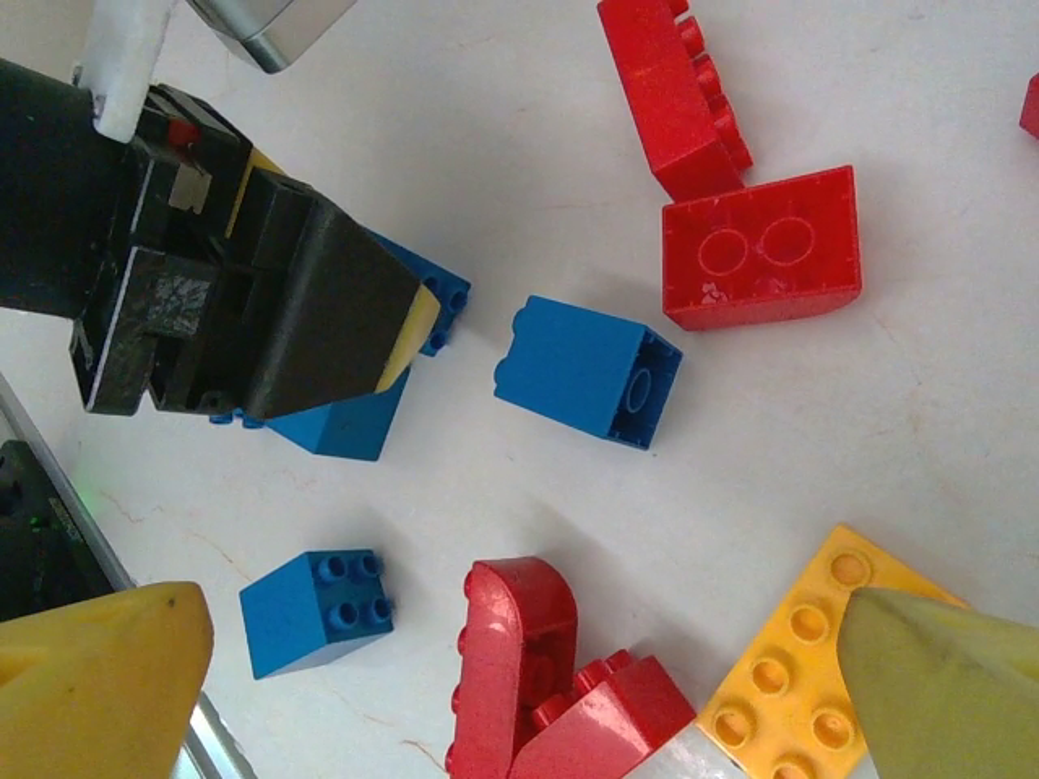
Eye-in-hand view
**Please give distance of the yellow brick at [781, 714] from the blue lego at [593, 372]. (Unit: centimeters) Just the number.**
9.4

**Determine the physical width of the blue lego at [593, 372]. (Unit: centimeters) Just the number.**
3.1

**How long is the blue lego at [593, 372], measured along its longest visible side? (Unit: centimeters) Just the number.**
4.8

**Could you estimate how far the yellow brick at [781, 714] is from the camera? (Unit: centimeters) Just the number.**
15.0

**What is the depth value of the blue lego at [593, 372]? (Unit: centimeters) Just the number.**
17.0

